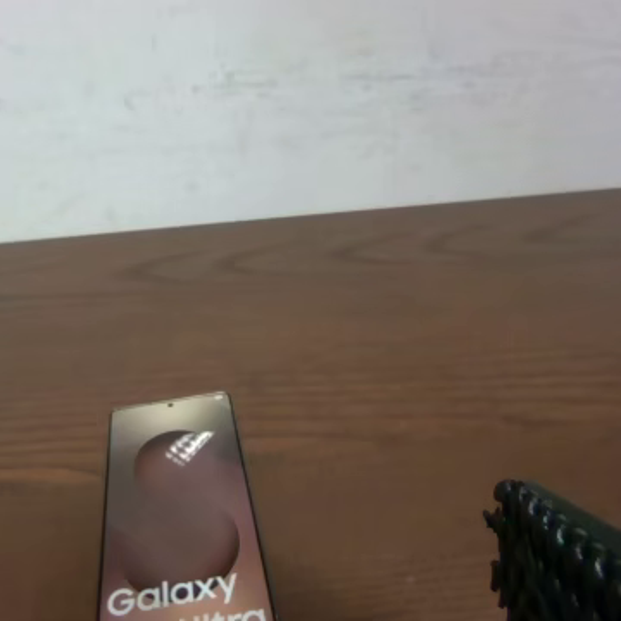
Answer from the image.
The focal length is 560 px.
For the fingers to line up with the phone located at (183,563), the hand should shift 1.0 inches left.
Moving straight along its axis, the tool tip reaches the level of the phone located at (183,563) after 4.5 inches.
